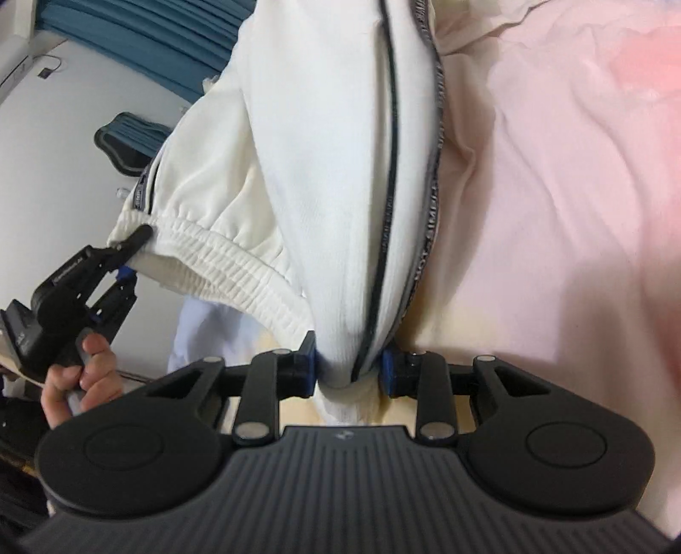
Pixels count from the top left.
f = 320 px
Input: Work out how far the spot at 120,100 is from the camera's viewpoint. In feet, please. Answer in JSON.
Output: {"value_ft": 5.1}
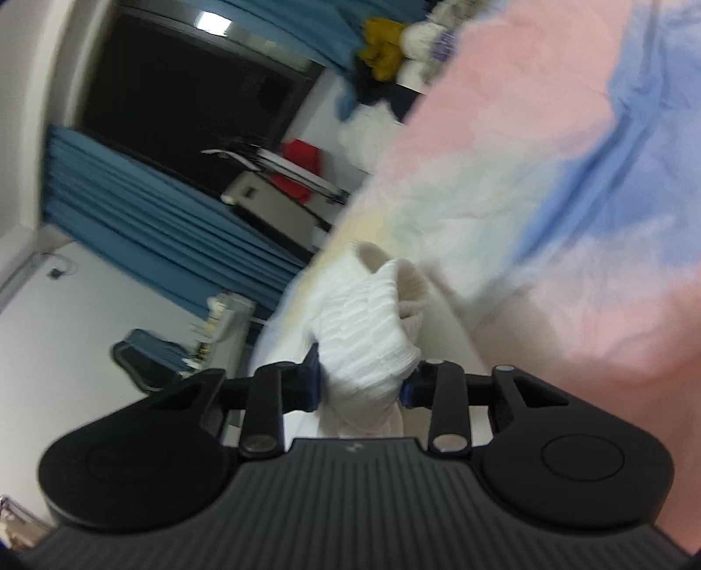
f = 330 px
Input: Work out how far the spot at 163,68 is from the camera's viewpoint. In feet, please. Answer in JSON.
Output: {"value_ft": 4.8}
